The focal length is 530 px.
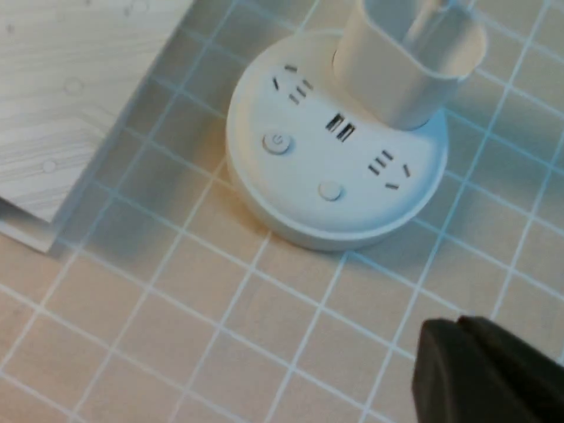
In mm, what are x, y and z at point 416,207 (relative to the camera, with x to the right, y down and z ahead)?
(79, -2, 319)

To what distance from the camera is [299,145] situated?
313mm

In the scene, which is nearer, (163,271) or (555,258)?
(163,271)

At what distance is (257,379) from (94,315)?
0.102m

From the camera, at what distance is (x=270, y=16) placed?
0.366m

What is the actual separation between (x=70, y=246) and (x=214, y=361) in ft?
0.359

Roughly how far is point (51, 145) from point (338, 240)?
0.168 metres

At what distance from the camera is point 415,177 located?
320 mm

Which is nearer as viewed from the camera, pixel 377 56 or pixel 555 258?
pixel 377 56

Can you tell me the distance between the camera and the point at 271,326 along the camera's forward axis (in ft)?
1.040

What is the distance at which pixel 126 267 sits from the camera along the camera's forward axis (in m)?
0.313

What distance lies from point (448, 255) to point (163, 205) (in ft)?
0.598

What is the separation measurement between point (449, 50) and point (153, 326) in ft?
0.730

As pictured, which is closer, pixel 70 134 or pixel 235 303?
pixel 70 134

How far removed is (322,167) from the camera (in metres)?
0.312

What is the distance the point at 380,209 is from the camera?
1.026 feet

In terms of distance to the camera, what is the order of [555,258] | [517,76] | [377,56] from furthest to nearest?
[517,76] → [555,258] → [377,56]

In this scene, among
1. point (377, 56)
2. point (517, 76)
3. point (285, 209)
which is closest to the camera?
point (377, 56)

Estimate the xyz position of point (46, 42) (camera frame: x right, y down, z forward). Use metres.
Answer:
(-0.134, -0.097, 0.298)

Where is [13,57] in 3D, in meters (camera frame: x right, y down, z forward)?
(-0.151, -0.087, 0.293)

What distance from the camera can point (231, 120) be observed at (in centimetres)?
31.5

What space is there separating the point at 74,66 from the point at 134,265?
4.70 inches

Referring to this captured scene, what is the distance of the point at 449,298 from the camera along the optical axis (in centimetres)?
33.8
